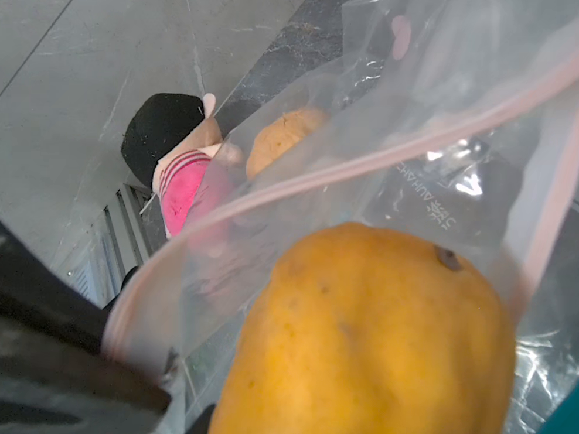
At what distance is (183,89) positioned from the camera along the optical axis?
0.587 meters

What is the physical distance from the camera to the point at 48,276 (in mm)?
93

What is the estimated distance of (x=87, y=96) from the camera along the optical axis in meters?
0.545

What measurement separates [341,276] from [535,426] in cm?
20.1

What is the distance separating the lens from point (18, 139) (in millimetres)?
541

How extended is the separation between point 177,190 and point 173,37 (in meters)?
0.252

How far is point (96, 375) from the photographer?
91 millimetres

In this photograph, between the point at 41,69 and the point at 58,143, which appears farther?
the point at 58,143

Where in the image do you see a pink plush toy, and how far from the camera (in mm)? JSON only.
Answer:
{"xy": [183, 188], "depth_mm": 396}

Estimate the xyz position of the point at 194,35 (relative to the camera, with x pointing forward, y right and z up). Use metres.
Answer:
(0.555, -0.125, 0.233)

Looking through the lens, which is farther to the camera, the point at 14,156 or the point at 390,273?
the point at 14,156

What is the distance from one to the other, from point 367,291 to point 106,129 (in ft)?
1.910

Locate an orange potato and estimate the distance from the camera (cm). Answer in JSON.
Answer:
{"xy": [354, 380], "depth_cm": 6.4}

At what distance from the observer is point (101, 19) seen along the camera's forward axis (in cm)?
50.5

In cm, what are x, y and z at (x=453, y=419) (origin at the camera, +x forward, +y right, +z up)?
(6.3, 2.7, -3.1)

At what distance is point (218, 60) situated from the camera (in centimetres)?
58.5

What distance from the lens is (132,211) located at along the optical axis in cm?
57.9

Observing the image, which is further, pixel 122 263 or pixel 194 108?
pixel 122 263

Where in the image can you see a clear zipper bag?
[475,90]

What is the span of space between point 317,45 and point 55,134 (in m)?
0.353
